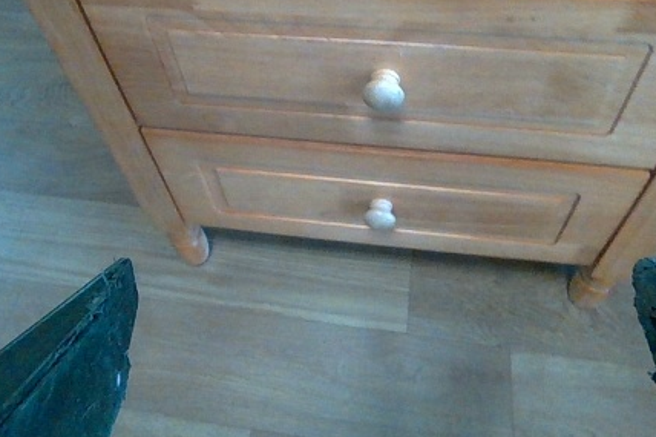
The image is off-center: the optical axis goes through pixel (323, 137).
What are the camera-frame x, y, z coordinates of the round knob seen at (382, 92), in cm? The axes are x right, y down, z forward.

(3.4, -2.7, 36.0)

